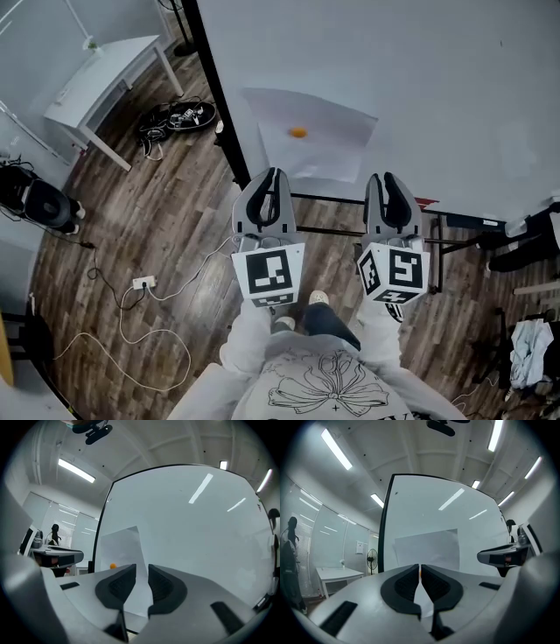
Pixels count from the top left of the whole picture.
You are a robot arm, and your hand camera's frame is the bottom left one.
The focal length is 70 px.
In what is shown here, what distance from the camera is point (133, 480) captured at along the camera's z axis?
1.157 ft

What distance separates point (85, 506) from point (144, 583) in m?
3.28

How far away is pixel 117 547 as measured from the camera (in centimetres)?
24.7

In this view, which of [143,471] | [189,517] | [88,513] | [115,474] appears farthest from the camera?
[88,513]

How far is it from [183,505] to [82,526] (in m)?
2.99

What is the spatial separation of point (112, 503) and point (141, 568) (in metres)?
0.36

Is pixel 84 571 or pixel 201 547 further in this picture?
pixel 84 571

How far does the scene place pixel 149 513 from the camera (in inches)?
9.46

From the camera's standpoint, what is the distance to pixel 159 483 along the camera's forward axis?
10.67 inches

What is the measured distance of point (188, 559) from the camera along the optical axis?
15.4 centimetres

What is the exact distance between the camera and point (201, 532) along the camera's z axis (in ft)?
0.52

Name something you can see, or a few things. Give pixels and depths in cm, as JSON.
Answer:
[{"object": "magnet", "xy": [113, 566], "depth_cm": 22.5}, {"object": "sheet", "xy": [120, 549], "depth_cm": 23.8}]

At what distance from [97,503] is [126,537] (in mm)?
3382

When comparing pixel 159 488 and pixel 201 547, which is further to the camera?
pixel 159 488

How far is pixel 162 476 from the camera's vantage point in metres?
0.28

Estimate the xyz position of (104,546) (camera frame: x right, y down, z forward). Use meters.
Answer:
(-0.165, 0.067, 0.278)

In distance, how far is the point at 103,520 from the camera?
1.101ft

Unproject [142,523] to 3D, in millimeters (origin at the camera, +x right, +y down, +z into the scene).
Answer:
(7, -31, 239)
